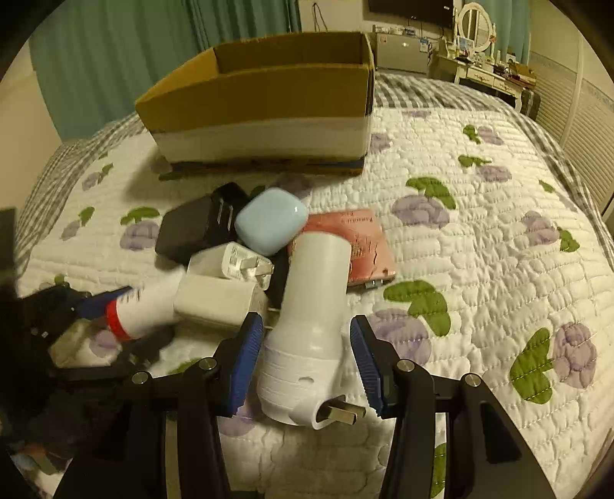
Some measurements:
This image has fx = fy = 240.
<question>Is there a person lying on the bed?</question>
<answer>No, nobody is lying on the bed.</answer>
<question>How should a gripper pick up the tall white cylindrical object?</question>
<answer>Close gently around its sides.</answer>
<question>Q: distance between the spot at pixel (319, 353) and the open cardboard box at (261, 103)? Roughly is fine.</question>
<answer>It's about 17 cm.</answer>
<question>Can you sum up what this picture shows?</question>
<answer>A gripper reaches over a quilted, flower-patterned bedspread towards a pile of mostly white small objects, with an open box behind them and a dressing table in the background.</answer>
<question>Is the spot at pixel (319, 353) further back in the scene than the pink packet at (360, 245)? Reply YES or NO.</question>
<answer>NO</answer>
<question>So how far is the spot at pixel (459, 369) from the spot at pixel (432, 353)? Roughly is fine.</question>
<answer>That's roughly 2 cm.</answer>
